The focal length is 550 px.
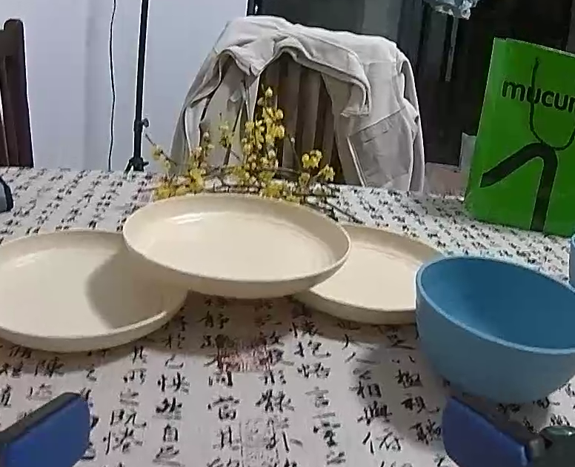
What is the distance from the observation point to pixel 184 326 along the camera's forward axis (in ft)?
1.464

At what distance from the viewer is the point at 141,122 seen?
189.6cm

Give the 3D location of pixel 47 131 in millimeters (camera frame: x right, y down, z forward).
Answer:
(-730, -321, 1569)

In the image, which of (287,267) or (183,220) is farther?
(183,220)

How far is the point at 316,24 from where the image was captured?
215.9 cm

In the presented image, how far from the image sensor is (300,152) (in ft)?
4.913

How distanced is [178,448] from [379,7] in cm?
219.2

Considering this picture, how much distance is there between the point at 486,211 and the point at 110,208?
1.778ft

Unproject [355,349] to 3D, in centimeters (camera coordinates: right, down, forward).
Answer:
(5.6, 9.4, 44.4)

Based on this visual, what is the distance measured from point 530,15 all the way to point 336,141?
109.17 inches

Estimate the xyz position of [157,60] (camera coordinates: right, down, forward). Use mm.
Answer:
(-452, -614, 1850)

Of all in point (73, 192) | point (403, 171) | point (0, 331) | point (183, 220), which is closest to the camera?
point (0, 331)

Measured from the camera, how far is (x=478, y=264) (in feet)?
1.514

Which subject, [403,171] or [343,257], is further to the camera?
[403,171]

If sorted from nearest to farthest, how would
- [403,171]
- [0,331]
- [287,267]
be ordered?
[0,331]
[287,267]
[403,171]

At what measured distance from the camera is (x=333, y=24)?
2.179 m

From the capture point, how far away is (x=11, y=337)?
0.361 meters

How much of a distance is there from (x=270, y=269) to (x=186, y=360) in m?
0.123

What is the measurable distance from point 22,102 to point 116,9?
2.371 feet

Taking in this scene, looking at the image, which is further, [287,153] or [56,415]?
[287,153]

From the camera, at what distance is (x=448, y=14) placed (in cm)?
273.6

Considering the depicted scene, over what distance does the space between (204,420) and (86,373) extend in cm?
9.6

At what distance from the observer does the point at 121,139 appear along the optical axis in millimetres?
1938
